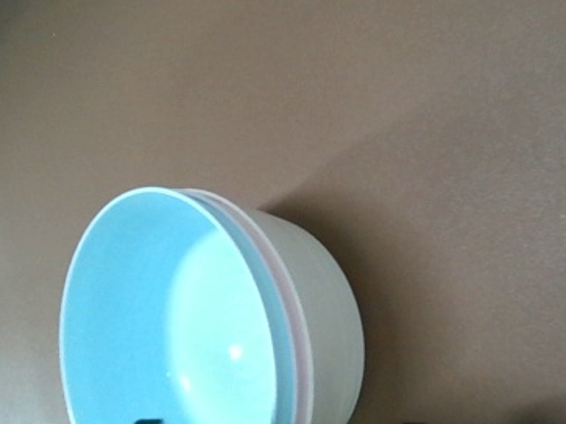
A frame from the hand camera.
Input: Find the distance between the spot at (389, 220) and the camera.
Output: About 21.5 cm
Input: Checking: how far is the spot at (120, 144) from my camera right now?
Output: About 33.4 cm
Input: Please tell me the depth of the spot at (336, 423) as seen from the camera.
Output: About 20.2 cm
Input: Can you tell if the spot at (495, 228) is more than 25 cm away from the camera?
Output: No
